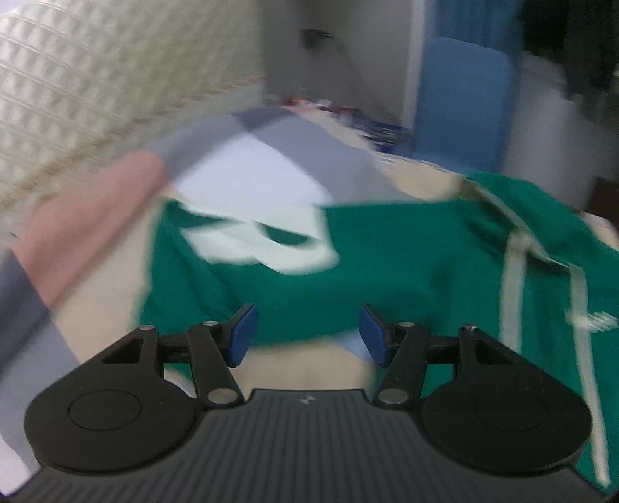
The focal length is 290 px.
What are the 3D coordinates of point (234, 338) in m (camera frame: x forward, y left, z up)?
(0.101, 0.028, -0.035)

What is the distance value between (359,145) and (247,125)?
0.26 metres

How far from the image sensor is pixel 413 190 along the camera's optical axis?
21.33 inches

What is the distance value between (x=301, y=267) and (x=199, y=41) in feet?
2.18

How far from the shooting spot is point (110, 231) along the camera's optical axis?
12.46 inches

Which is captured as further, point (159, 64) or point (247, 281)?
point (159, 64)

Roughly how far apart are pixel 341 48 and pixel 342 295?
1126mm

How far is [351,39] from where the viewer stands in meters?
0.97

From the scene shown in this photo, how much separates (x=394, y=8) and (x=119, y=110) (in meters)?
1.02

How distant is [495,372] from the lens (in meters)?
0.06

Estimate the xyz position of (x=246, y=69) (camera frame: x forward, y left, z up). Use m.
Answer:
(0.777, 0.200, 0.540)

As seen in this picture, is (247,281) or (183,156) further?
(183,156)

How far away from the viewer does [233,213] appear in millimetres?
398

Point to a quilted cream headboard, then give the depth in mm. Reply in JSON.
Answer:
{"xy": [96, 96], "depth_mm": 418}

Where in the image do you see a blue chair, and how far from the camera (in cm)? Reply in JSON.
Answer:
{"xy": [460, 108], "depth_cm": 95.2}

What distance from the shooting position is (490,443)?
0.127 feet

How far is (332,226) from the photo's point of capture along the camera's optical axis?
0.41 metres

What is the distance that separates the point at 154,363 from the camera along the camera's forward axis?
7.1 cm

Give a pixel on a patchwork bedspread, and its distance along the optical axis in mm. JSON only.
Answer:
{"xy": [271, 162], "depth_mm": 453}

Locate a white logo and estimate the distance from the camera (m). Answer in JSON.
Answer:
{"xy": [300, 257], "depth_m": 0.367}

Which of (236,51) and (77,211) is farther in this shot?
(236,51)
